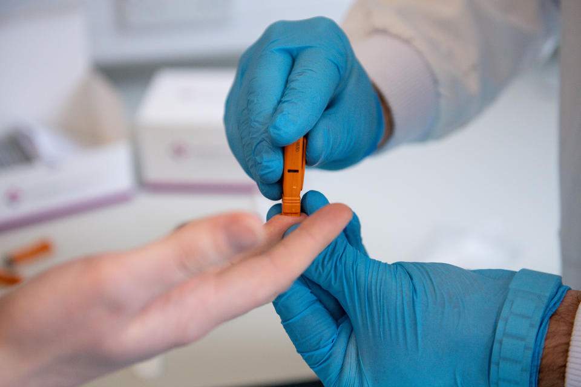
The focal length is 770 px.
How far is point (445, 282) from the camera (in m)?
0.412
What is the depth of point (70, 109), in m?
0.805
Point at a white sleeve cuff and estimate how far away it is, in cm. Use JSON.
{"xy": [401, 84], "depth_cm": 52.9}
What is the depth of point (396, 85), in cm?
52.7
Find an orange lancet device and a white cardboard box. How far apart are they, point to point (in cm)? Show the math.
Orange lancet device: pixel (293, 177), depth ≈ 43.3 cm
White cardboard box: pixel (188, 133), depth ≈ 68.3 cm
Difference in the image plane ≈ 10.2 cm
Depth difference = 68.3 − 43.3 = 25.0 cm
Total distance = √(difference in the image plane² + depth difference²) = √(10.2² + 25.0²) = 27.0 cm
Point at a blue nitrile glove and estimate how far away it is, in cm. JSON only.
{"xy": [300, 101], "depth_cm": 43.5}
